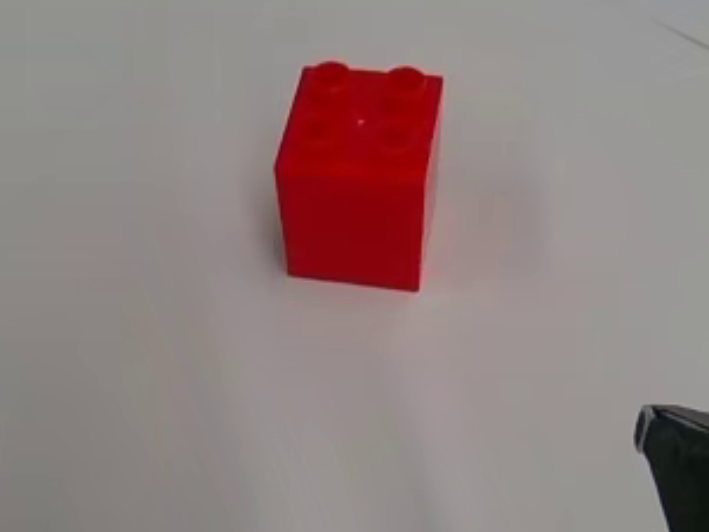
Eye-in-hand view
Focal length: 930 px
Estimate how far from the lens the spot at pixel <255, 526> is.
17.4 cm
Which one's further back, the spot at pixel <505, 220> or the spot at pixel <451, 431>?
the spot at pixel <505, 220>
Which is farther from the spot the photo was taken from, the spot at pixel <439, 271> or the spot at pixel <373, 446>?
the spot at pixel <439, 271>
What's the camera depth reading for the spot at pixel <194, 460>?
18.3 cm
